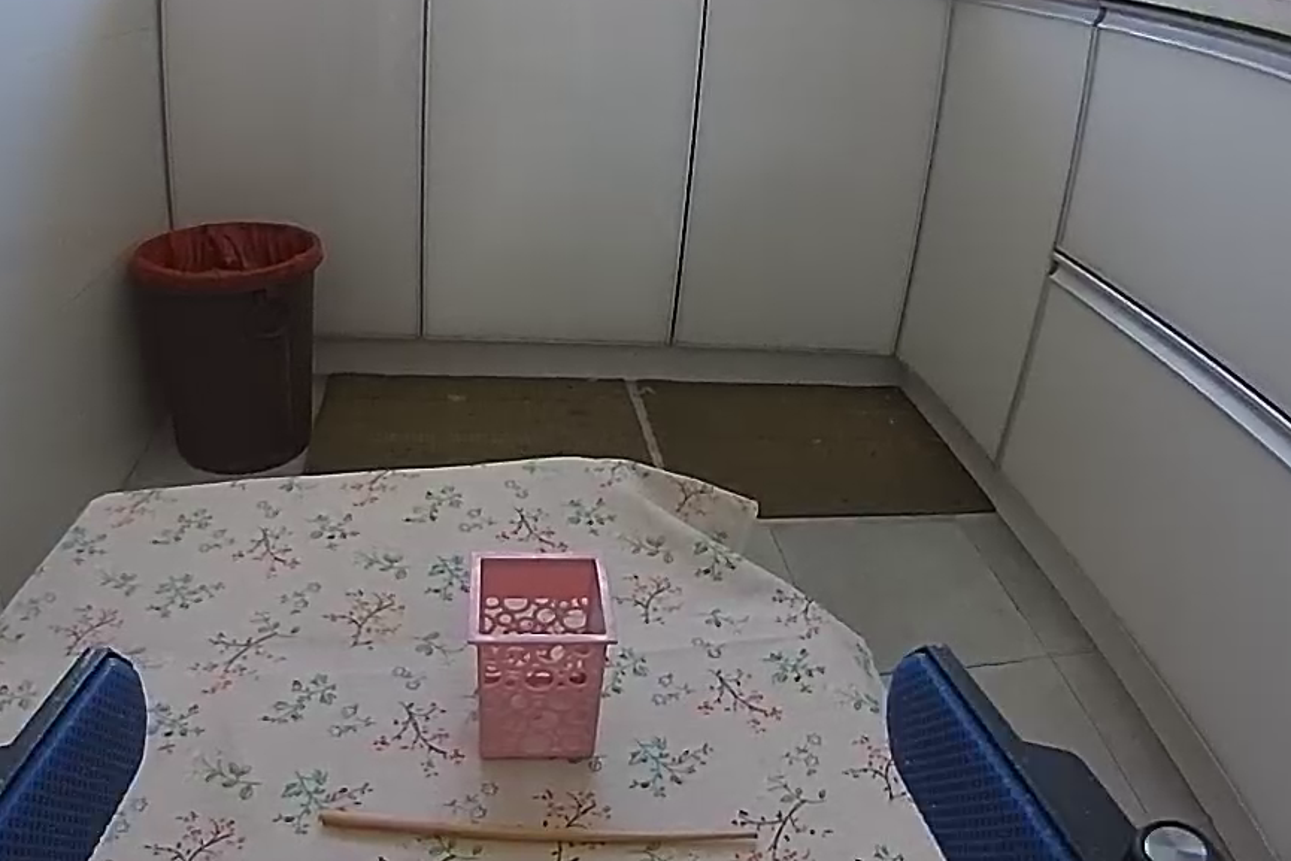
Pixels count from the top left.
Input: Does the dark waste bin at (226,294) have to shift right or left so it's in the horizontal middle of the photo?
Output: right
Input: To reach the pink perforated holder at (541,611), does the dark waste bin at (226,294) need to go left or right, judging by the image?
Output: right
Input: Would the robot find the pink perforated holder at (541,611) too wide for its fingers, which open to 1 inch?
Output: yes
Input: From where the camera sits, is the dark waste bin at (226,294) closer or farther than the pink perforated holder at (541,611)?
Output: farther
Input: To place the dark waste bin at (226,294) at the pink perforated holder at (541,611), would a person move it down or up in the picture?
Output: down
